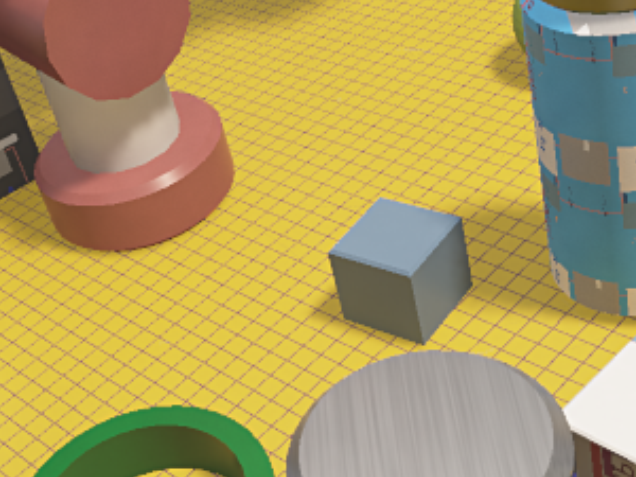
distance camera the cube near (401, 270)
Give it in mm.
Roughly 459 millimeters from the viewpoint.

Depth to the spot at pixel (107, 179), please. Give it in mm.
I'd say 558 millimeters.

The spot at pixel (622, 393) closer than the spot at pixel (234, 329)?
Yes.

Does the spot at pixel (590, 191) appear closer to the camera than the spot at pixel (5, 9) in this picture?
Yes.

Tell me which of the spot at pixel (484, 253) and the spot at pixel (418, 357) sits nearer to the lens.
The nearer one is the spot at pixel (418, 357).

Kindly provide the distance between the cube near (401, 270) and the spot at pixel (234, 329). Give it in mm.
Just about 88 millimeters.

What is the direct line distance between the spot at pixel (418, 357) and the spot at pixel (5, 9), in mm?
~295 millimeters

